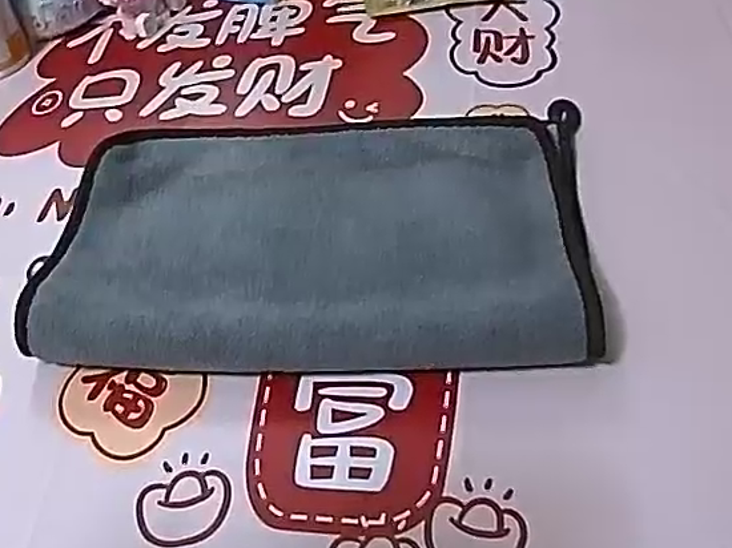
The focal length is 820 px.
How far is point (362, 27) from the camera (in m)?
0.60
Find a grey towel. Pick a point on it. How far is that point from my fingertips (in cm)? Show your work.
Where the fingertips would meet: at (337, 547), depth ≈ 12.9 cm
Grey towel: at (382, 245), depth ≈ 43.0 cm
Forward = object depth − fingertip depth = 43.0 − 12.9 = 30.1 cm
Right of the fingertips ≈ 2.7 cm
Down from the fingertips ≈ -7.8 cm
Total distance = √(forward² + right² + down²) = √(30.1² + 2.7² + (-7.8)²) = 31.2 cm
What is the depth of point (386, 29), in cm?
58.7
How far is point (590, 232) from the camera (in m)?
0.43
